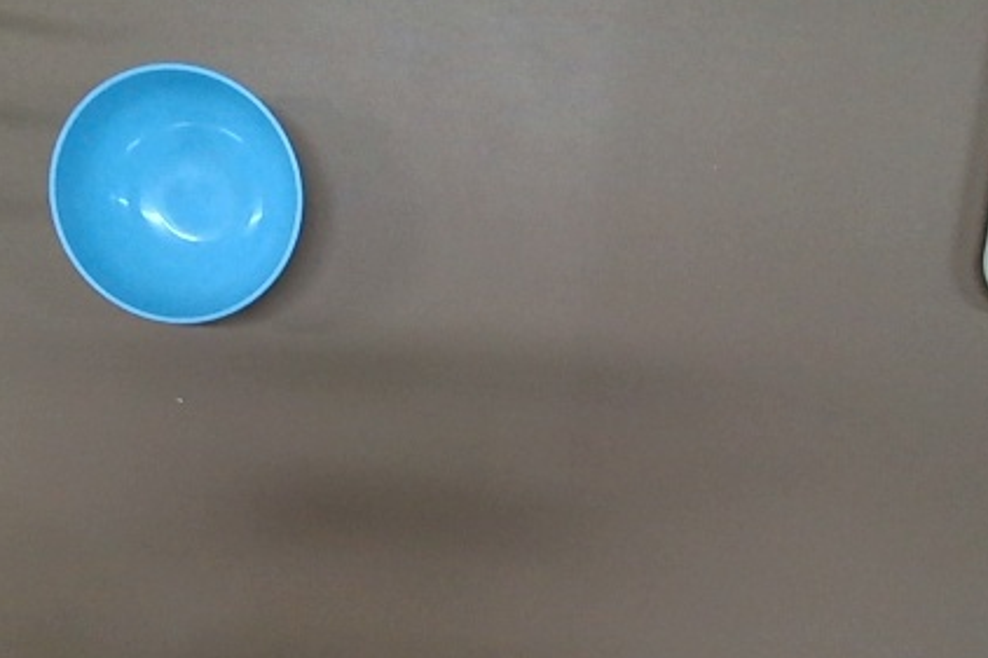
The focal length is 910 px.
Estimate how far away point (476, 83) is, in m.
0.516
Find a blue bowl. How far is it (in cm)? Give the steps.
Location: (176, 186)
Opposite edges: (175, 64), (175, 321)
Apparent span = 321 - 64 = 257 px
Real span ≈ 13.8 cm
Distance from the camera = focal length × real span / apparent span = 910 × 13.8 / 257 = 48.9 cm
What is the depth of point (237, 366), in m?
0.554
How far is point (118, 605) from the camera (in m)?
0.590
